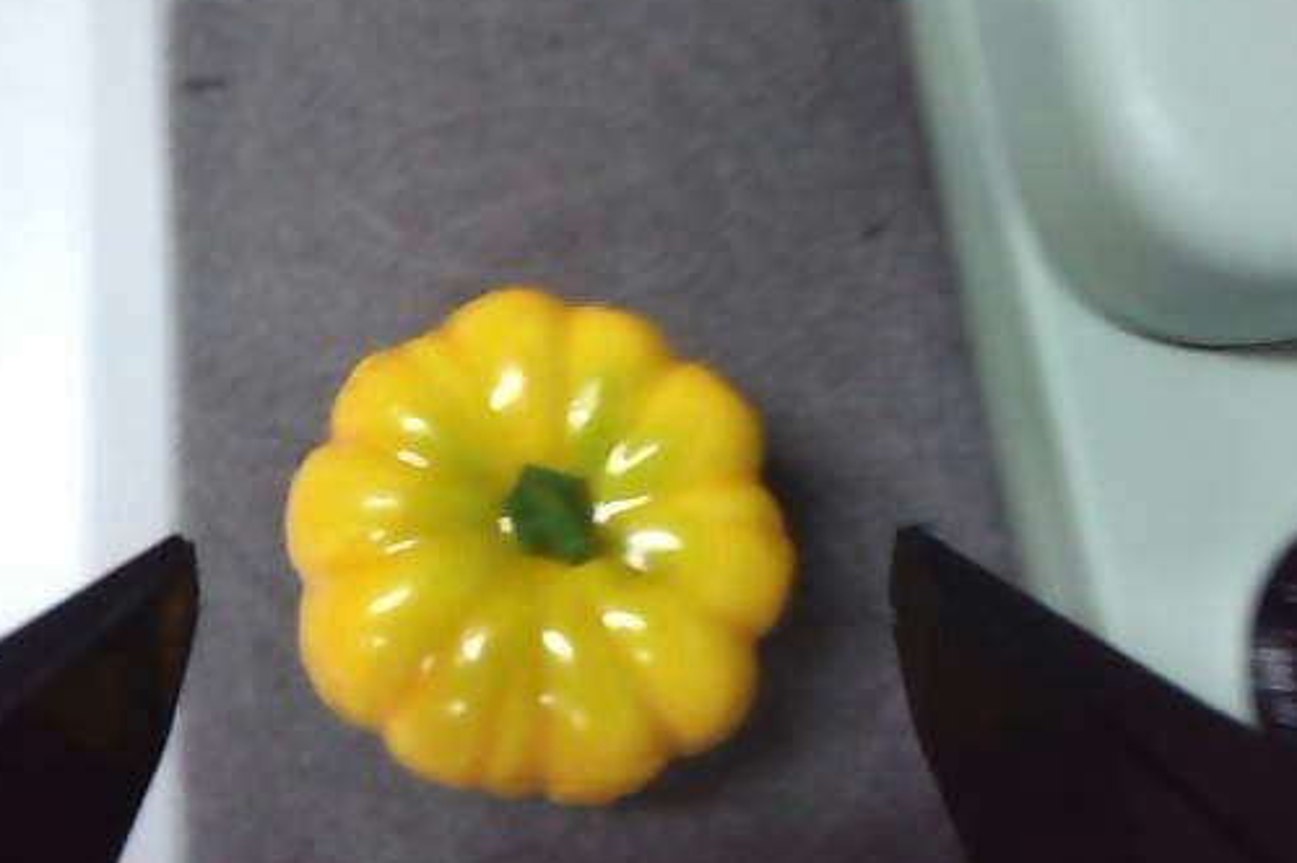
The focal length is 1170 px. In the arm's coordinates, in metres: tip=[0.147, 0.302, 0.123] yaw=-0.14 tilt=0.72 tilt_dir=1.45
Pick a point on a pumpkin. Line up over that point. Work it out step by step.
Pumpkin: at (541, 541)
Going straight down, the gripper lands at: (553, 599)
Gap right in the picture ≈ -0.001 m
Gap up in the picture ≈ 0.007 m
Picture right, in the arm's axes = (cos(yaw), sin(yaw)) = (cos(-0.14), sin(-0.14)) = (0.990, -0.140)
Picture up, in the arm's axes = (-sin(yaw), cos(yaw)) = (0.140, 0.990)
Move = gap right · picture right + gap up · picture up = -0.001 · (0.990, -0.140) + 0.007 · (0.140, 0.990) = (0.000, 0.007) m
Goal = tip + move = (0.147, 0.302) + (0.000, 0.007) = (0.147, 0.309) m
Distance to move = √(0.000² + 0.007²) = 0.007 m
Lined up before moving (within 0.02 m)? 0.007 < 0.02, so yes
